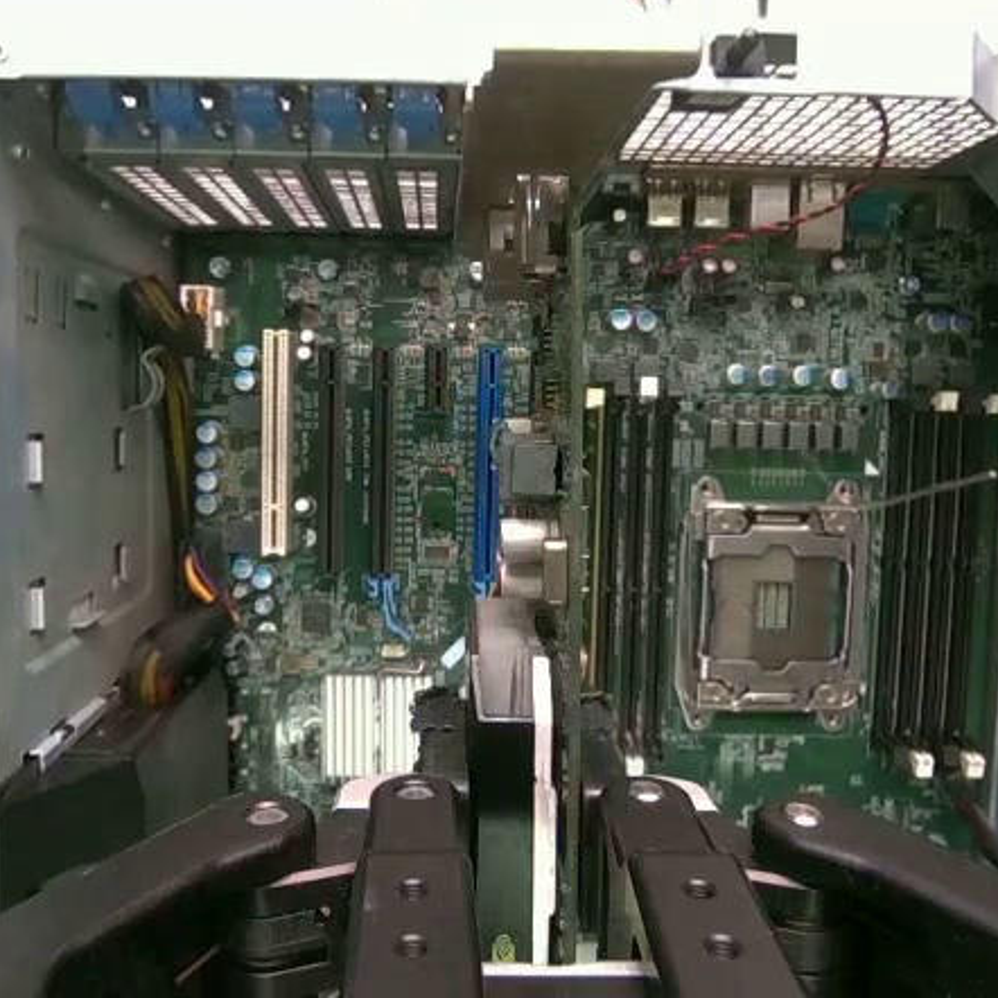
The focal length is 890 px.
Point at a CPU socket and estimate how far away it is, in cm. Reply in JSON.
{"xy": [771, 570], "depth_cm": 35.4}
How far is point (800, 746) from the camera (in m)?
0.361
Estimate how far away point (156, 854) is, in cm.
9.4
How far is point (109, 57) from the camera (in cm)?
19.5
